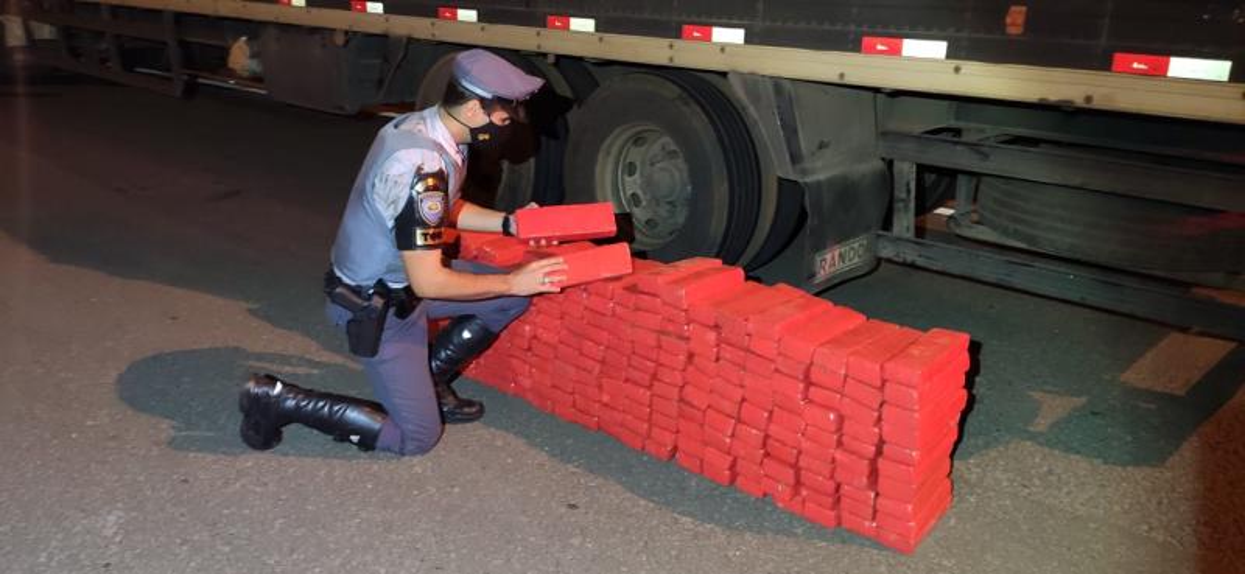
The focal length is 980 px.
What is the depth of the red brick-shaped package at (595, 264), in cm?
388.7
